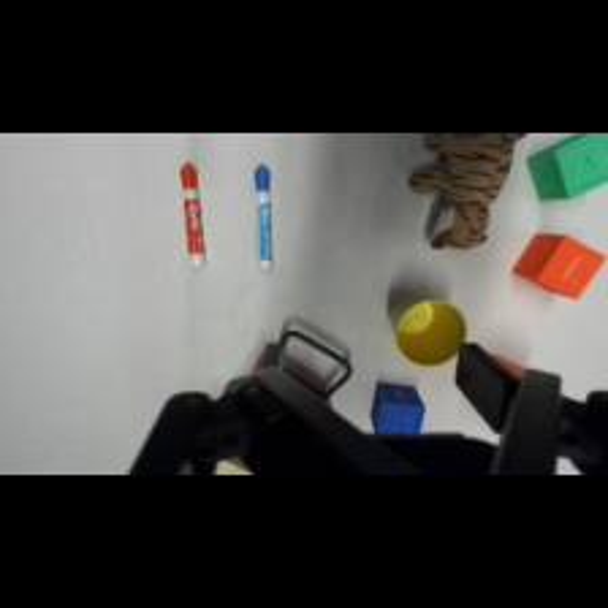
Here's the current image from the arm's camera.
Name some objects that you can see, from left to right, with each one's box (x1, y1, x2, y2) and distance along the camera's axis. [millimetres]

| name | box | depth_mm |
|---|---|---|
| red marker | [182, 166, 206, 269] | 424 |
| blue marker | [255, 166, 274, 271] | 399 |
| blue cube | [372, 383, 426, 437] | 423 |
| yellow cup | [394, 301, 467, 366] | 437 |
| tiger plush toy | [410, 133, 527, 250] | 340 |
| orange cube | [513, 233, 605, 299] | 374 |
| green cube | [527, 133, 608, 201] | 352 |

